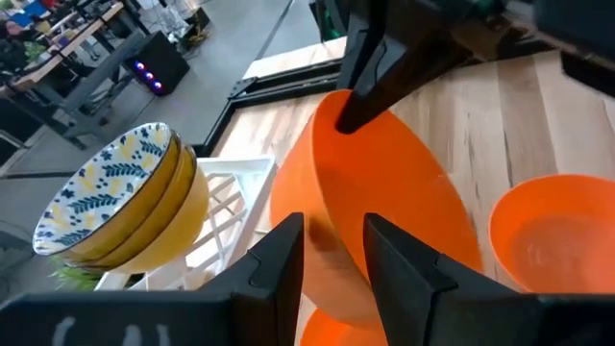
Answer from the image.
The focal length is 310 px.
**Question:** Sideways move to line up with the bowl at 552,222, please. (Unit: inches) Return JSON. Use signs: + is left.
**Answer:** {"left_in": -8.6}

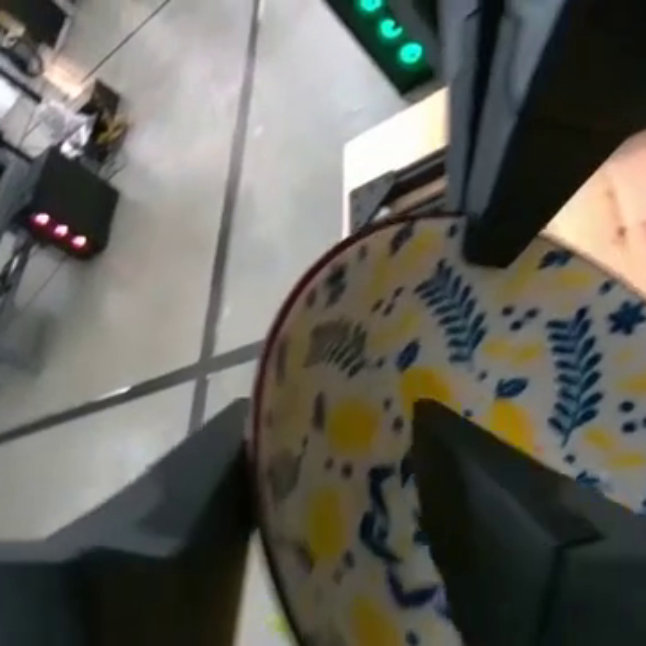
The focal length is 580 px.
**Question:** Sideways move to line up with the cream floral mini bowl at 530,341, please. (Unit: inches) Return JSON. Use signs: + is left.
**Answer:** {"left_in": -1.8}

